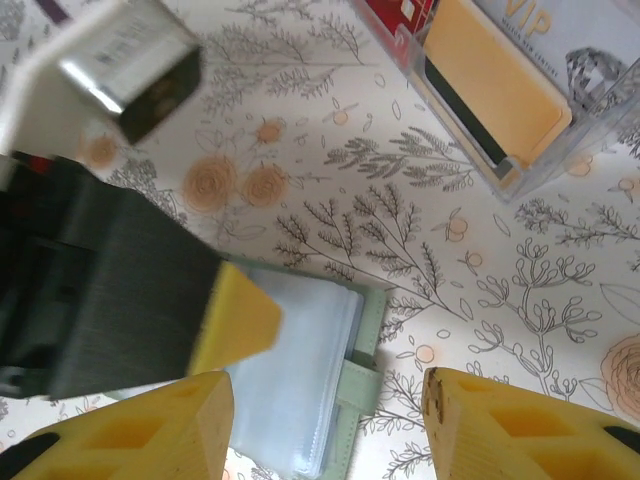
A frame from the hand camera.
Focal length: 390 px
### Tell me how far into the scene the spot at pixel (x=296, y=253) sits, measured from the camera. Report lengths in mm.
232 mm

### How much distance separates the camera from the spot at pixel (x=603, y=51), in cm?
14.5 cm

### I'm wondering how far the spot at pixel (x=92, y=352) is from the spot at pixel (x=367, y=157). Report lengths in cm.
17.6 cm

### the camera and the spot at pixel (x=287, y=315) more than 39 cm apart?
no

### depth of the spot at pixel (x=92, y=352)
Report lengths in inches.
4.0 in

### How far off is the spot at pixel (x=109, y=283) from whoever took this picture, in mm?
105 mm

